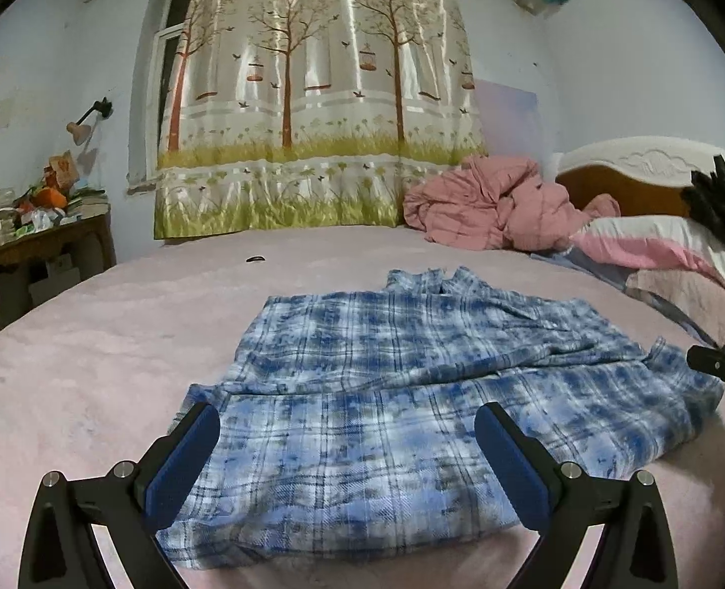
Prompt: Which is nearer to the camera, would you say: the point at x=196, y=335 or the tree-print curtain seen at x=309, y=104? Reply in plain English. Answer "NOT_FOUND" if you can't see it.
Response: The point at x=196, y=335 is in front.

Prompt: Work out how far the point at x=408, y=216 is from the camera's viewpoint. Reply in plain English.
Response: Its depth is about 1.256 meters.

Prompt: How far is it from the point at x=166, y=445 over to the point at x=459, y=93? Reply in plain English.
Response: Around 1.627 meters, point to point.

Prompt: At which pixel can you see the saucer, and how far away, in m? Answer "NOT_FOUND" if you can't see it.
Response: NOT_FOUND

Prompt: Find the crumpled pink quilt. Give the pixel, then the depth in m. Answer "NOT_FOUND" if you can't see it.
Response: x=488, y=204, 1.027 meters

